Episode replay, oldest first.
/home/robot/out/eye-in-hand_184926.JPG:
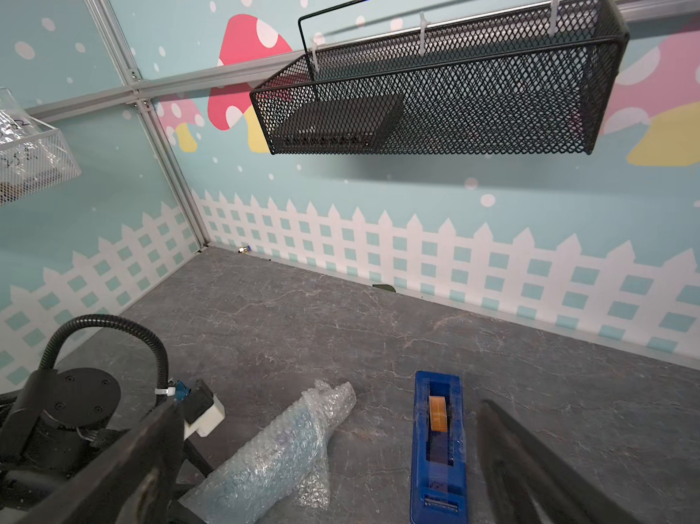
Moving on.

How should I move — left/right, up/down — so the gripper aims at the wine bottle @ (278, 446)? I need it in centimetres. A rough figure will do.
Move 7 cm left and 30 cm down.
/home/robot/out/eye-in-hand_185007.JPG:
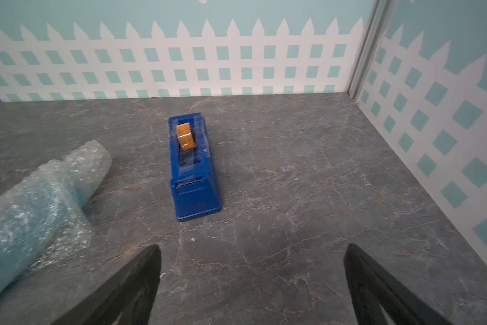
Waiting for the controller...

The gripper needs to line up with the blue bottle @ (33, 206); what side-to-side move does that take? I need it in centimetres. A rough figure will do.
It's 25 cm left.
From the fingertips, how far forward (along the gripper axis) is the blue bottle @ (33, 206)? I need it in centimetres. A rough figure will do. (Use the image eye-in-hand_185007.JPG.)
Approximately 10 cm.
